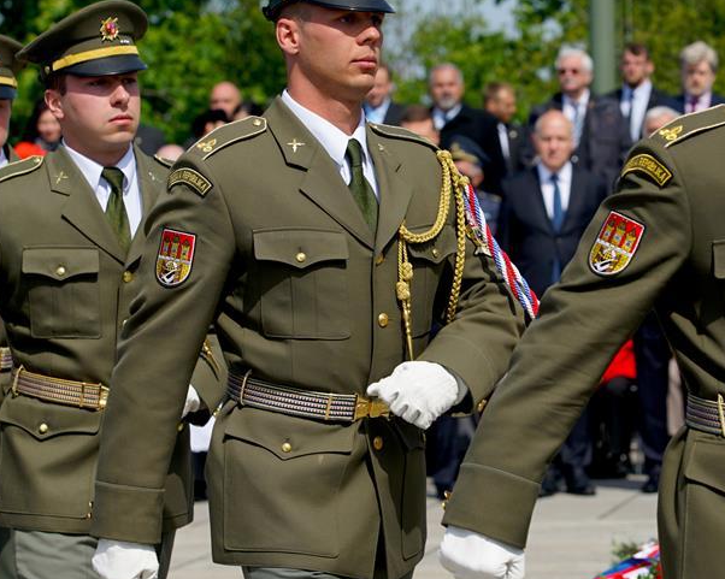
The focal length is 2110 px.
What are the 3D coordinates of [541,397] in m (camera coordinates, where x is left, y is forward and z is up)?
(-0.37, 4.33, -0.22)

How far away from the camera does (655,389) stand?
12.9 m

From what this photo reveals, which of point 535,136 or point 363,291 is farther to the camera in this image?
point 535,136

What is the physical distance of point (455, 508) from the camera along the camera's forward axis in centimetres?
432

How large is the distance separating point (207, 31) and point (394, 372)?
20.0 metres

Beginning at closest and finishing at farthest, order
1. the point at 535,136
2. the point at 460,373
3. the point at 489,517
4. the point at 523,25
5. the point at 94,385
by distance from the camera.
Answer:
the point at 489,517
the point at 460,373
the point at 94,385
the point at 535,136
the point at 523,25

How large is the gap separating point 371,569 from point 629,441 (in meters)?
9.10

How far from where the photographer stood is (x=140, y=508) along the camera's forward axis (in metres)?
5.06

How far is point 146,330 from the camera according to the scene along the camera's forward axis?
5041 mm

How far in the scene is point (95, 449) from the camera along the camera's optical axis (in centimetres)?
617

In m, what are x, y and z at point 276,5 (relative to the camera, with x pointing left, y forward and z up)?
(0.22, 5.36, 0.72)

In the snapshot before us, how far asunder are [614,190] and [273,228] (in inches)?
37.5

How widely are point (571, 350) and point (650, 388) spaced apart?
871cm

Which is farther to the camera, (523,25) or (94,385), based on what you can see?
(523,25)

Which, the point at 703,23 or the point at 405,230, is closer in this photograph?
the point at 405,230

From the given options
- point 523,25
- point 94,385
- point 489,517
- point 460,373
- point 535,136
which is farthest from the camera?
point 523,25

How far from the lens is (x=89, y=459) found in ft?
20.3

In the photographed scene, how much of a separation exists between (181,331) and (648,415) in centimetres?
826

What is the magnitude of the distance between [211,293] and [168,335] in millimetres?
143

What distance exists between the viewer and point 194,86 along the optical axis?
24.6 meters

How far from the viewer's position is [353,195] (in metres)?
5.25

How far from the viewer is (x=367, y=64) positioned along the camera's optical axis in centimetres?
528

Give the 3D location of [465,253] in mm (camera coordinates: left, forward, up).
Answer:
(-265, 5437, 93)
